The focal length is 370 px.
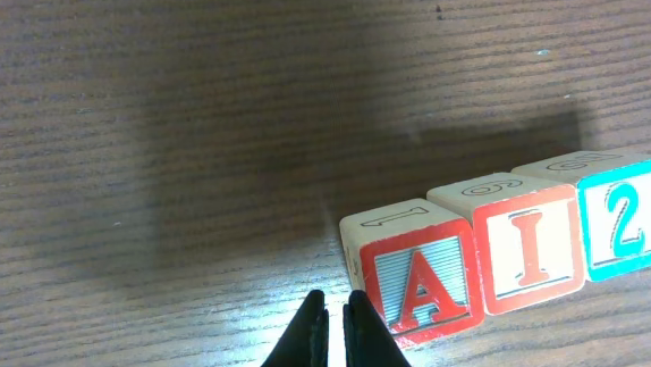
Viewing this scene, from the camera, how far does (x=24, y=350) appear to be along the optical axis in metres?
0.111

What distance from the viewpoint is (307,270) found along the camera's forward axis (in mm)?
119

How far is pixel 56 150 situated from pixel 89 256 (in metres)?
0.032

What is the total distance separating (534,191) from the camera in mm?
94

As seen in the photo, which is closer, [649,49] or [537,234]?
[537,234]

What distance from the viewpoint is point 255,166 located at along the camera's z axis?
0.370 feet

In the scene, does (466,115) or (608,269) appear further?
(466,115)

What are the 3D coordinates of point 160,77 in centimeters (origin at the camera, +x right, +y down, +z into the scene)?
(-4.7, -3.0, 10.6)

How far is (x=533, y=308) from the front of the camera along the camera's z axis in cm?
13.3

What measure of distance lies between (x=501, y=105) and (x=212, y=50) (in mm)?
93

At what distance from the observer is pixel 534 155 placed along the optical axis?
0.125 m

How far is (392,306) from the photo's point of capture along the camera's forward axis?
0.091 metres

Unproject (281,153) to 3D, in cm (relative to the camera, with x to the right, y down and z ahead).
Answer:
(-1.3, -0.9, 11.3)

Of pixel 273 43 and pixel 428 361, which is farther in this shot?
pixel 428 361

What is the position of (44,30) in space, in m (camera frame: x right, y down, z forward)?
(-0.077, -0.042, 0.101)

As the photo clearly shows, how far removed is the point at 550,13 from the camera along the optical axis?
0.390 ft

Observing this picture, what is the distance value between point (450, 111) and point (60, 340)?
0.459 ft

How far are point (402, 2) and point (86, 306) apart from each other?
13.3cm

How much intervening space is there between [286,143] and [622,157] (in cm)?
10.0

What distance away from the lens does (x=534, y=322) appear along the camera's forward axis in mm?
133

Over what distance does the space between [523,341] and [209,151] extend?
12.9 cm
